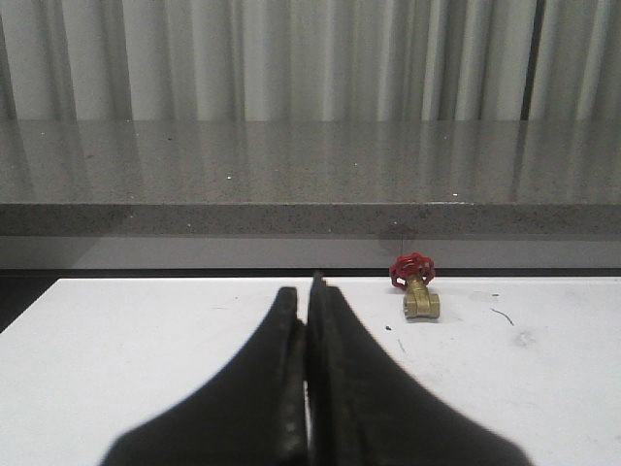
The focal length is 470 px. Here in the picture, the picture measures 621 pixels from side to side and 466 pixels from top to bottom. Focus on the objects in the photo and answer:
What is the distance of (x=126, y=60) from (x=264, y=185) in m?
0.701

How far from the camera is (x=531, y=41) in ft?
3.655

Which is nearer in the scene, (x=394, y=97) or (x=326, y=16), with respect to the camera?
(x=326, y=16)

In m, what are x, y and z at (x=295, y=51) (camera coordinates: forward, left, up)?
(1.159, 0.038, 0.387)

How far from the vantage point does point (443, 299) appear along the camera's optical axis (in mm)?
532

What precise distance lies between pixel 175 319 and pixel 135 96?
0.789 meters

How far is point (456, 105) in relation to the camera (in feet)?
3.827

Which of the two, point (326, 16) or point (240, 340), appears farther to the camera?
point (326, 16)

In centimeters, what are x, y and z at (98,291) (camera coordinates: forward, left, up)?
(55.5, 24.6, -9.3)

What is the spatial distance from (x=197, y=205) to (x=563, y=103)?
3.287ft

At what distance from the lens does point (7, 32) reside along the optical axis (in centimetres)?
107.8

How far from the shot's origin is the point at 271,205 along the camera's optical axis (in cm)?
55.6

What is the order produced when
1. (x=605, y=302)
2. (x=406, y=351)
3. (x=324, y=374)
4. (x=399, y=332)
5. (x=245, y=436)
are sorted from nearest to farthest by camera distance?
(x=245, y=436) → (x=324, y=374) → (x=406, y=351) → (x=399, y=332) → (x=605, y=302)

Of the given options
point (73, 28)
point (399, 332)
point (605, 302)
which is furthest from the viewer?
point (73, 28)

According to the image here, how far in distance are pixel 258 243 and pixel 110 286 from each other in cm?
18.1

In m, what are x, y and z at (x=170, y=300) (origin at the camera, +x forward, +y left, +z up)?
(0.535, 0.158, -0.100)

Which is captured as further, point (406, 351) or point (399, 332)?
point (399, 332)

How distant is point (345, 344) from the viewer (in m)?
0.090

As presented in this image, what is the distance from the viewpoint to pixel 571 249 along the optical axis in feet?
1.892

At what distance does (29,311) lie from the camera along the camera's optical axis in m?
0.515

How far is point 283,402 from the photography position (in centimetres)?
7.2

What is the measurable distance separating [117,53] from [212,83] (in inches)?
8.95

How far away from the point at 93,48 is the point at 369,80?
642mm
